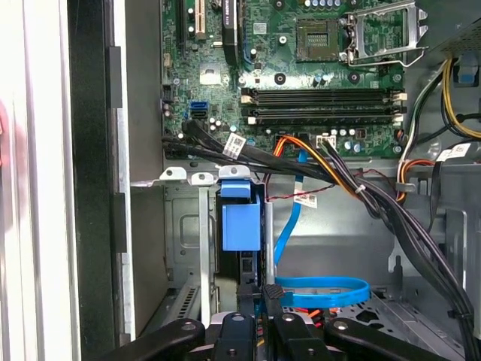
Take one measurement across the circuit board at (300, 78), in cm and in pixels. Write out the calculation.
Actual span ≈ 24.2 cm
Endpoints: (162, 78), (403, 78)
Apparent span = 403 − 162 = 241 px
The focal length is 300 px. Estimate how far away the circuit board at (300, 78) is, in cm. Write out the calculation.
Depth = focal length × actual span / apparent span = 300 × 24.2 / 241 = 30.1 cm
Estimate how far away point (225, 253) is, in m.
0.171
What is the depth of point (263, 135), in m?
0.300
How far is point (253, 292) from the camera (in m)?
0.157
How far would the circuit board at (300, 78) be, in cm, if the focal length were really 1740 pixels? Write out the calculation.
Depth = focal length × actual span / apparent span = 1740 × 24.2 / 241 = 174.7 cm
